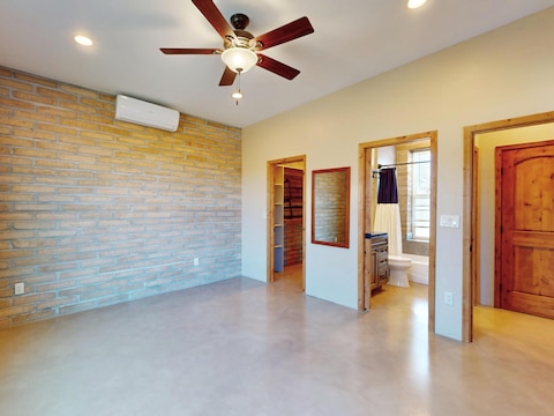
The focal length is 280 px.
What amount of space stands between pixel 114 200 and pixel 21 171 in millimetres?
999

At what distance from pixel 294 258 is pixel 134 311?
11.9ft

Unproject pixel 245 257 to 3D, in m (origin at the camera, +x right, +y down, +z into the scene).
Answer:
(-0.61, 0.92, 5.17)

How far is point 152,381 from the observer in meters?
2.04

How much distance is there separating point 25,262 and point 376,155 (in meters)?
5.30

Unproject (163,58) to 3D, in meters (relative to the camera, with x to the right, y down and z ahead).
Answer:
(-1.16, -1.52, 2.77)

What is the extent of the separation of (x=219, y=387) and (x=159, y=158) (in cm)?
322

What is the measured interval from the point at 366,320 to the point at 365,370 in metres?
1.04

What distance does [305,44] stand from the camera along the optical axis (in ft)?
8.49

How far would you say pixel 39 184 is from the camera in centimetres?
306

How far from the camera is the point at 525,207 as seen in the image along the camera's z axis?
3499 millimetres

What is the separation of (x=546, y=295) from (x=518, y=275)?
0.30 metres

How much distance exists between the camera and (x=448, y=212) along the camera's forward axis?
2813 millimetres

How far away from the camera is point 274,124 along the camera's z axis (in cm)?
463

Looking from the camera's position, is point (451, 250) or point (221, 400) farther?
point (451, 250)

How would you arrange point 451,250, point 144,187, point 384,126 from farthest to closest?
point 144,187
point 384,126
point 451,250

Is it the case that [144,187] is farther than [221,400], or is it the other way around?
[144,187]

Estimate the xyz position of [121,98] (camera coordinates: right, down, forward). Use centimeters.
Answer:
(-201, -141, 349)

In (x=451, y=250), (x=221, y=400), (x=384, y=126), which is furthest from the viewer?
(x=384, y=126)

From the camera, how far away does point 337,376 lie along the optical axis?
217 cm

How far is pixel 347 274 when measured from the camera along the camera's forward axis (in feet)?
12.0

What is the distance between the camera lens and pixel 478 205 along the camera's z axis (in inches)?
147
